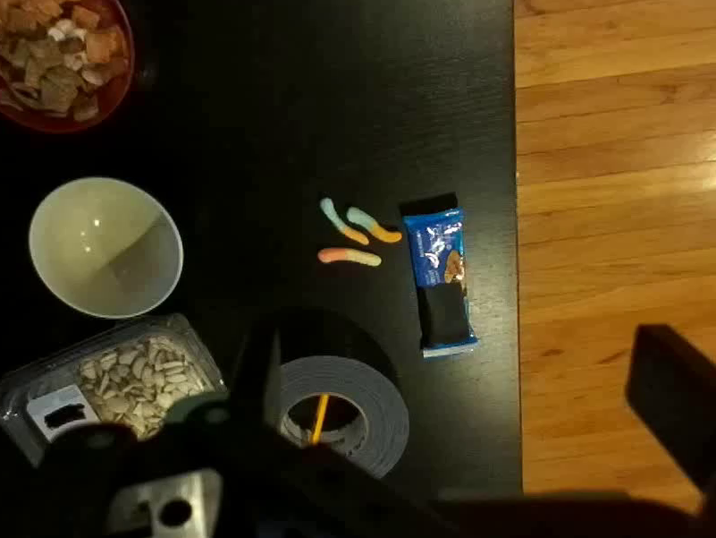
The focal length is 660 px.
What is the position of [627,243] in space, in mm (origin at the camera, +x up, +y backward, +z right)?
(54, -1433, 577)

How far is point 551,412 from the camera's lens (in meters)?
1.605

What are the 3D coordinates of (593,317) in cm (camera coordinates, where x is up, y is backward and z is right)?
(-10.9, -150.0, 52.9)

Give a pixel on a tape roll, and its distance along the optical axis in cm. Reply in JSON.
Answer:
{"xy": [375, 405], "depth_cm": 57.7}

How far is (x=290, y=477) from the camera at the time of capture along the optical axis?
0.299ft

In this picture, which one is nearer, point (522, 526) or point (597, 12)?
point (522, 526)

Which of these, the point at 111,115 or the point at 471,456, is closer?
the point at 111,115

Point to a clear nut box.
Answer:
[144, 377]

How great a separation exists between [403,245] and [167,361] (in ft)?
0.740

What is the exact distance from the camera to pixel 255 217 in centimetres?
55.4

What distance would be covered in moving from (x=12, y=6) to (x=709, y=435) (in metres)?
0.499

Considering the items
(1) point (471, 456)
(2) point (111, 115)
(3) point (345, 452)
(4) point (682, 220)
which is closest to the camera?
(2) point (111, 115)

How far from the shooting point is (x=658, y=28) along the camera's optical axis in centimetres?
126.4

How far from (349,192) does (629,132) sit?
38.68 inches

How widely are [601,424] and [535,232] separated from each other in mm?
553

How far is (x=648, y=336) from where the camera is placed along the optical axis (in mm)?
154

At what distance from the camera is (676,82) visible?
130.4 centimetres

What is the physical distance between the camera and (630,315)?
4.932ft

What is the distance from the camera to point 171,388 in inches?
22.09
